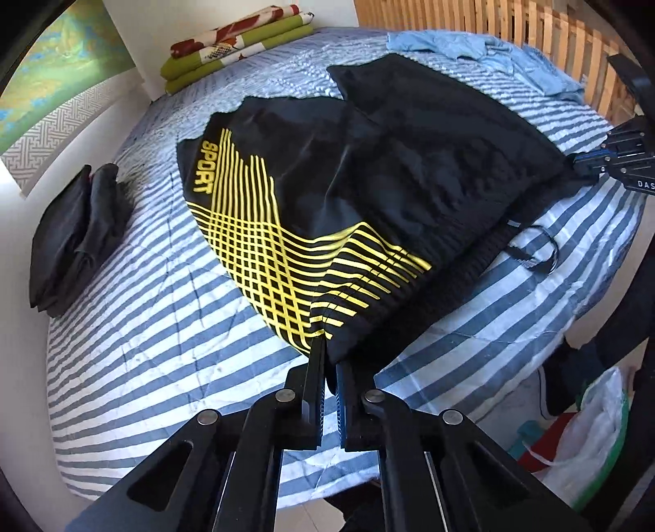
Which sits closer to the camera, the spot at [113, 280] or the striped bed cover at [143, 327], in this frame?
the striped bed cover at [143, 327]
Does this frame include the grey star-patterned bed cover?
no
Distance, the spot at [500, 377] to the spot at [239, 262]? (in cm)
19.1cm
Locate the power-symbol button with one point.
power-symbol button not visible
